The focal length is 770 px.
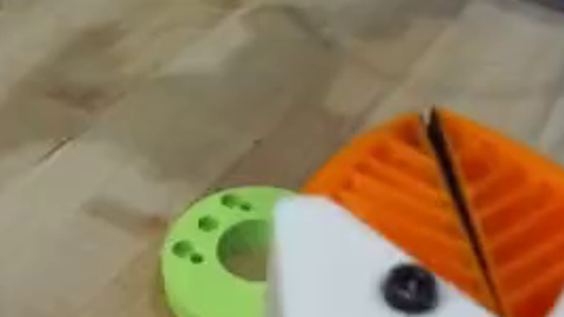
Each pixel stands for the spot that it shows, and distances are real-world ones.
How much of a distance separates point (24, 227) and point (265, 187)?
0.415ft

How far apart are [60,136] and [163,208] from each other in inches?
3.47

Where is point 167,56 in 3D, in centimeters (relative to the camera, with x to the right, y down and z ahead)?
(-7.7, -6.9, 50.8)

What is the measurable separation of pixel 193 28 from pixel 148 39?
3.3 cm

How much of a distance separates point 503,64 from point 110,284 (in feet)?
0.966

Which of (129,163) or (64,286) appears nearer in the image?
(64,286)

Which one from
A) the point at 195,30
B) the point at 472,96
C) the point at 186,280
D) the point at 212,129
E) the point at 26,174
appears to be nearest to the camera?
the point at 186,280

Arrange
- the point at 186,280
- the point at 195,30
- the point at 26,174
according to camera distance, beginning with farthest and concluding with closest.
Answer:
the point at 195,30
the point at 26,174
the point at 186,280

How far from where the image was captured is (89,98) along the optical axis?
47.0 centimetres

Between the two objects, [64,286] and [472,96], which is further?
[472,96]

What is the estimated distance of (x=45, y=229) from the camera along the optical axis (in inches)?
15.33

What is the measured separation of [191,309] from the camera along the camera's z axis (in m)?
0.336

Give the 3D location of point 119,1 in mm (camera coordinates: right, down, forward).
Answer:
(-121, -117, 559)

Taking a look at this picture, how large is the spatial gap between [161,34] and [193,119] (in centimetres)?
9.6

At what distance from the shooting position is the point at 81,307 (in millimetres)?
354

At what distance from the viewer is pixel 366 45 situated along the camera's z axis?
0.523 metres

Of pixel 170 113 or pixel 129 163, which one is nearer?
pixel 129 163

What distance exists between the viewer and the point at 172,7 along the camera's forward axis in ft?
1.822

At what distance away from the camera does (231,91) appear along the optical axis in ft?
1.573

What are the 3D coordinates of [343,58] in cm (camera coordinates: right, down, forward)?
(4.0, -6.7, 51.1)

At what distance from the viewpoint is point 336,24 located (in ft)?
1.781

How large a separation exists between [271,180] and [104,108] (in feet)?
0.390

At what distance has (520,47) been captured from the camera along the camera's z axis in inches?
20.68
